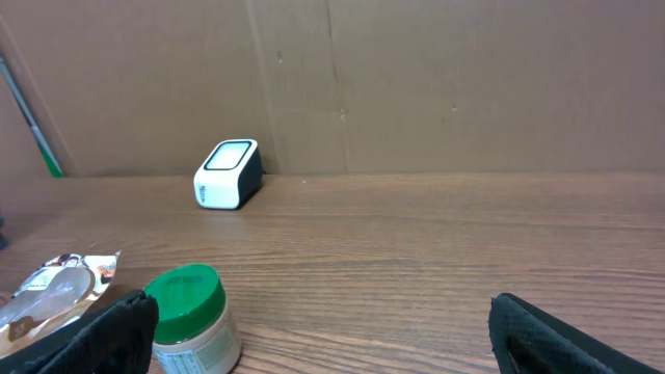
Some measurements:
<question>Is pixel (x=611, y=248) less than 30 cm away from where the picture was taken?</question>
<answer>no</answer>
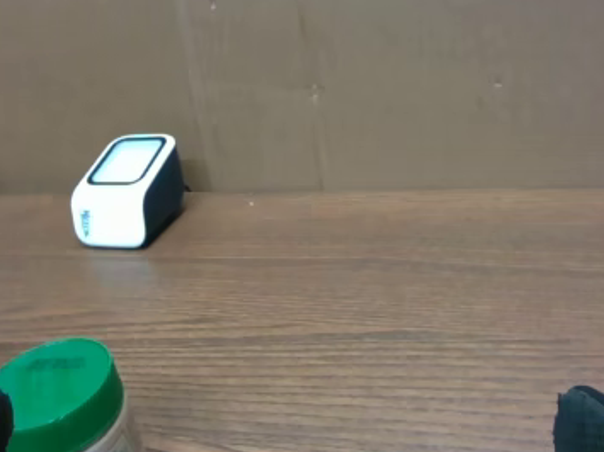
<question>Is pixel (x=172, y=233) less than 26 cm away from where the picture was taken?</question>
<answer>no</answer>
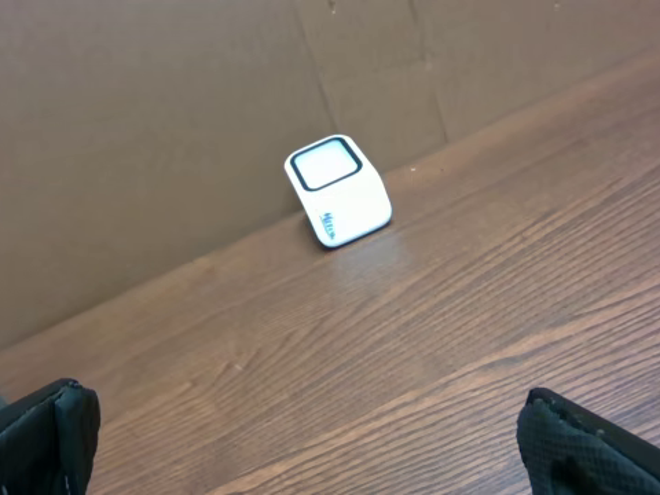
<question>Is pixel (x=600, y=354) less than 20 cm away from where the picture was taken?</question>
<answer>no</answer>
